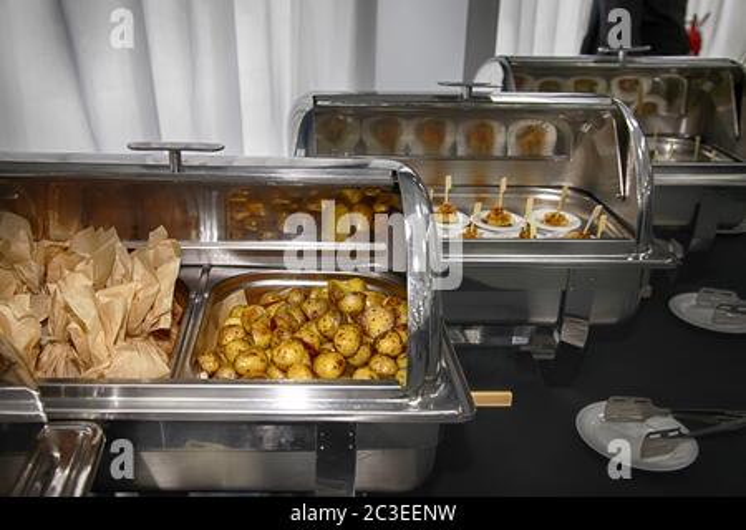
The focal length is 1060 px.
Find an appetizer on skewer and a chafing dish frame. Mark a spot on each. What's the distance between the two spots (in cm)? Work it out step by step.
Appetizer on skewer: pixel (499, 211), depth ≈ 196.8 cm
Chafing dish frame: pixel (532, 259), depth ≈ 171.0 cm
Gap in the image plane ≈ 9.4 cm
Depth gap = 196.8 - 171.0 = 25.8 cm
Straight-line distance = √(gap in the image plane² + depth gap²) = √(9.4² + 25.8²) = 27.5 cm
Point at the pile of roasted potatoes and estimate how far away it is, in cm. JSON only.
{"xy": [312, 335], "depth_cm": 149.3}
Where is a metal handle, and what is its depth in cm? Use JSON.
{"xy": [176, 149], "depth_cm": 144.1}
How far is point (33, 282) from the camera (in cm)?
150.0
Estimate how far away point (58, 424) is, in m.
1.292
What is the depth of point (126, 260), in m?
1.529
